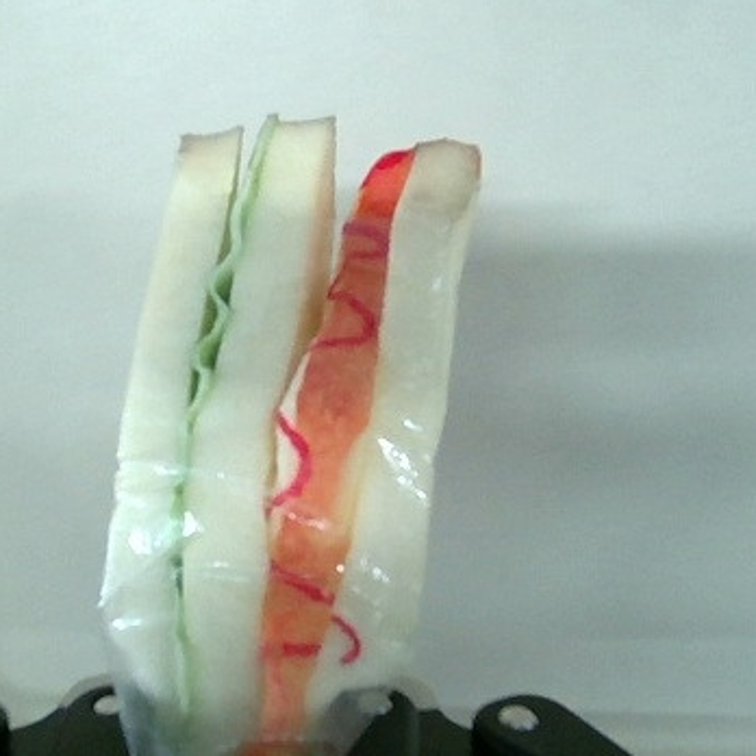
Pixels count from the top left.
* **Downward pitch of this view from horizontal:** 72 deg
